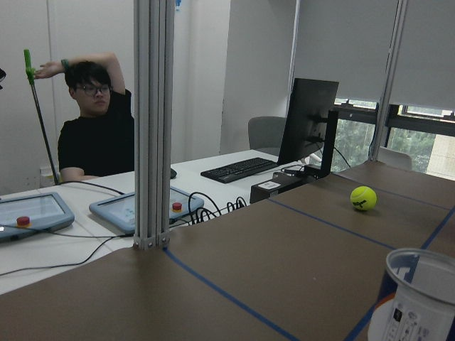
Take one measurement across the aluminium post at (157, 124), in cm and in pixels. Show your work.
Actual span ≈ 6.6 cm
Endpoints: (135, 124), (171, 124)
Span in the image = 171 − 135 = 36 px
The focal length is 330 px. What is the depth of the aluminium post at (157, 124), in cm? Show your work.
Distance from the camera = focal length × actual span ÷ span in the image = 330 × 6.6 ÷ 36 = 60.5 cm
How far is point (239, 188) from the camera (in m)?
1.30
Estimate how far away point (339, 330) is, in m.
0.48
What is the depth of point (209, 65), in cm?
250.2
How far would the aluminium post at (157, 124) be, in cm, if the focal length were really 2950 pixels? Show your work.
Distance from the camera = focal length × actual span ÷ span in the image = 2950 × 6.6 ÷ 36 = 540.8 cm
